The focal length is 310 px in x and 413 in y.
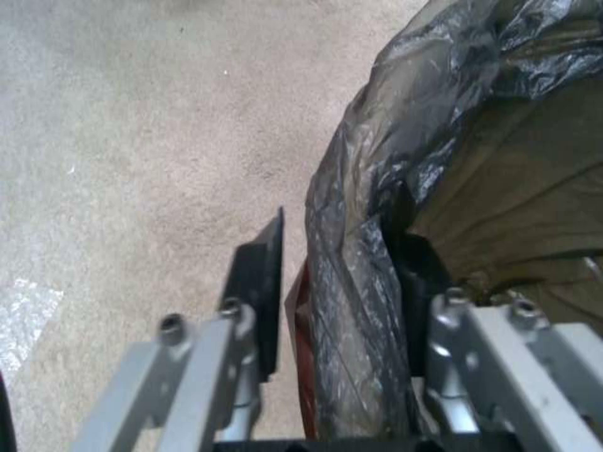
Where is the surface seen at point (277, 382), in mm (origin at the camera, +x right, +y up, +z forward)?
(-21, -103, 274)

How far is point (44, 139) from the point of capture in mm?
302

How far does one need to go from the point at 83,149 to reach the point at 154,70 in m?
0.097

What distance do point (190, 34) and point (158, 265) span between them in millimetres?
210

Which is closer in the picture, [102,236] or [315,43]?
[102,236]

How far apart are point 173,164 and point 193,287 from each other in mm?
100

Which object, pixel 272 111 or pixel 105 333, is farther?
pixel 272 111

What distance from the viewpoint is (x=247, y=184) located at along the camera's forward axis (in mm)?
317

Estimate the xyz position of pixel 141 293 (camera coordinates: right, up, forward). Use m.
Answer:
(-0.145, -0.044, 0.276)

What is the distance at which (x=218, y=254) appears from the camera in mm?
294

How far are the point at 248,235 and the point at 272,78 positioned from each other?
0.147 m

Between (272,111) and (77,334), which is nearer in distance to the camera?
(77,334)

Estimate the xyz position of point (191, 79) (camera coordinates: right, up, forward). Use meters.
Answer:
(-0.123, 0.126, 0.341)

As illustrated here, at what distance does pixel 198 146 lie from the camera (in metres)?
0.321

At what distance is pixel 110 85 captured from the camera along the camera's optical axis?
32.7 cm

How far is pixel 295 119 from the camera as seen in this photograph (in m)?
0.347

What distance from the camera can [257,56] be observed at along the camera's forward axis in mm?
363

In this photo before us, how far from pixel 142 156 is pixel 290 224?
160mm

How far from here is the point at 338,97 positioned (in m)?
0.365

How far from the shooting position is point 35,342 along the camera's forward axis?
255 millimetres

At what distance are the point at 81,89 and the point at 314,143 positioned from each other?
0.827ft
